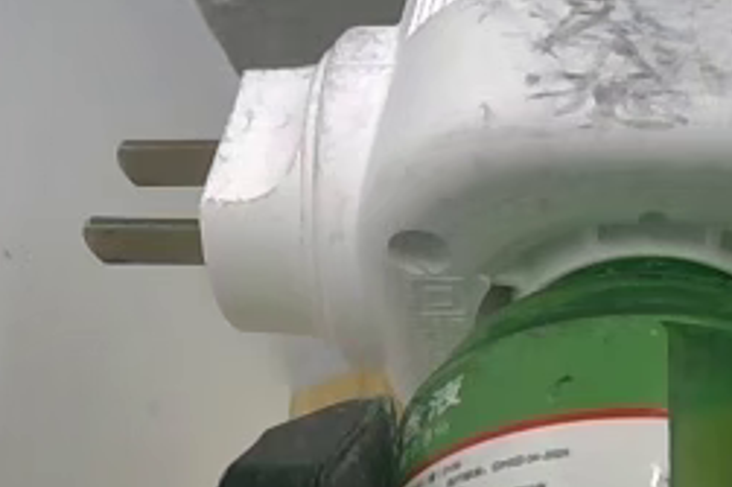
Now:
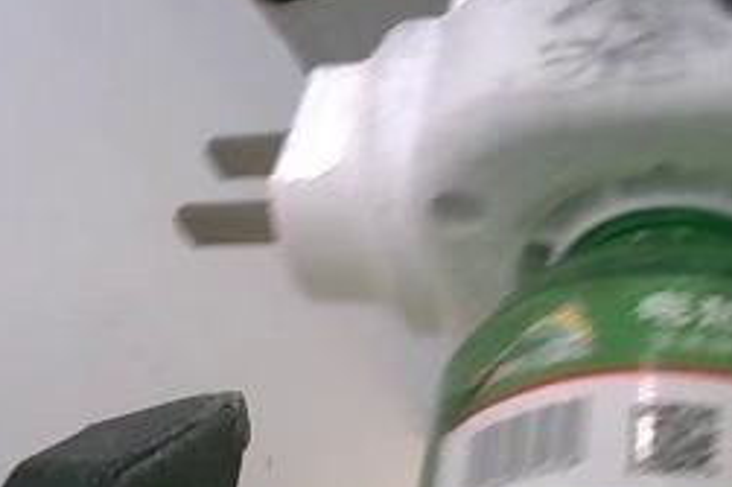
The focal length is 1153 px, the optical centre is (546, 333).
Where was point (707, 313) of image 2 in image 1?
moved
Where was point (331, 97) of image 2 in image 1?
moved
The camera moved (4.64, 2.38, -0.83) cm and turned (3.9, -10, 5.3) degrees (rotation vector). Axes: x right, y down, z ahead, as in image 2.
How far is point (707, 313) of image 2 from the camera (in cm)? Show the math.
Same point in image 1: it moved, so can't triangulate
Estimated depth ≈ 8.4 cm
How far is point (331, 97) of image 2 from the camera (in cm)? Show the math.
Same point in image 1: it moved, so can't triangulate
Estimated depth ≈ 12.4 cm
